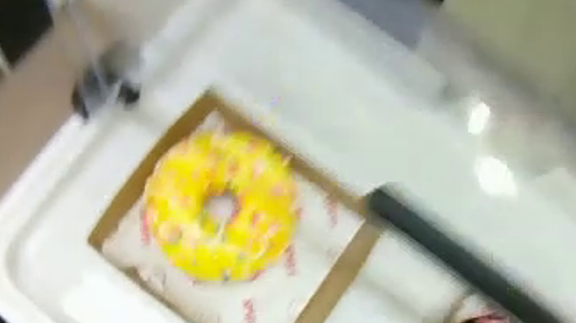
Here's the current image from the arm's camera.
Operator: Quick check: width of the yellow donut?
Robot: 3.6 inches.
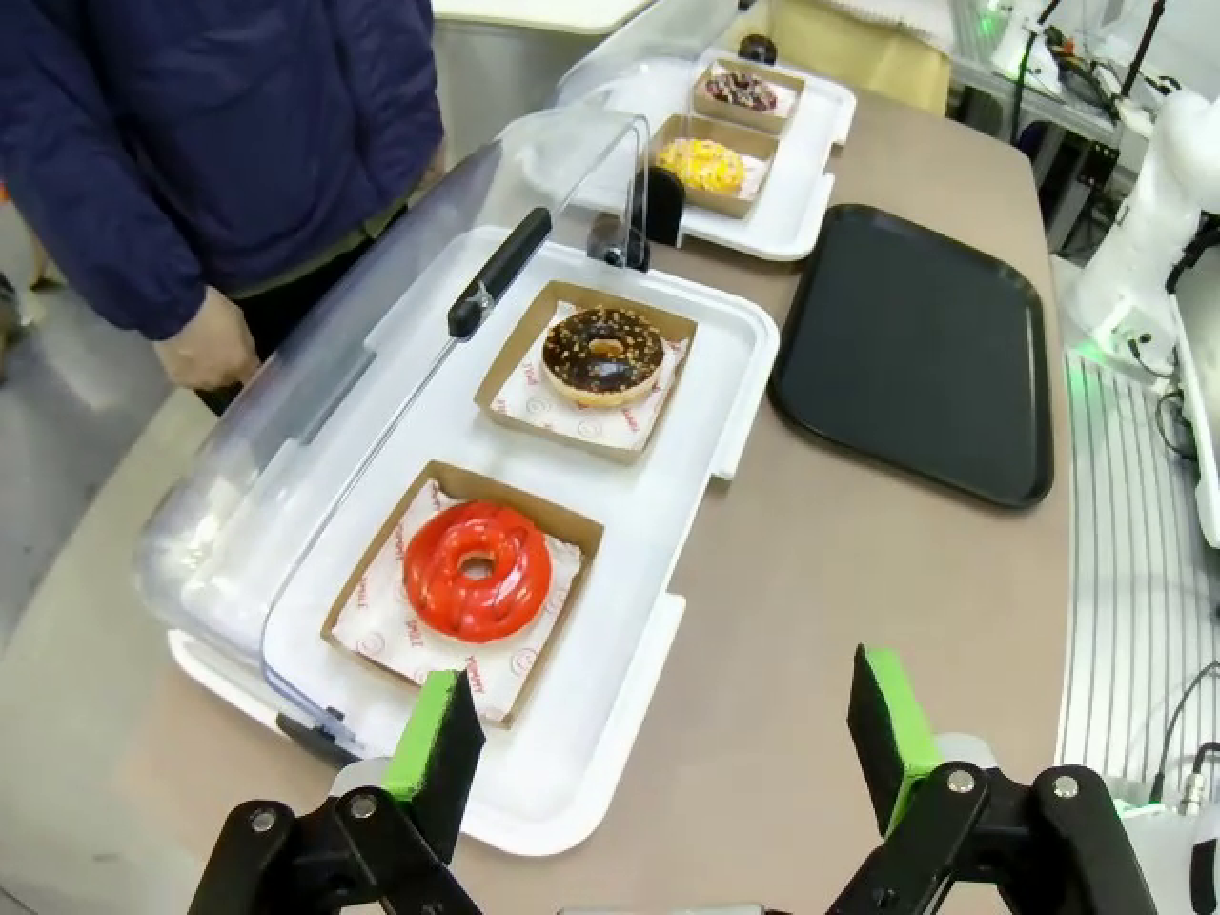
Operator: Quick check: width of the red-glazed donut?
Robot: 3.5 inches.
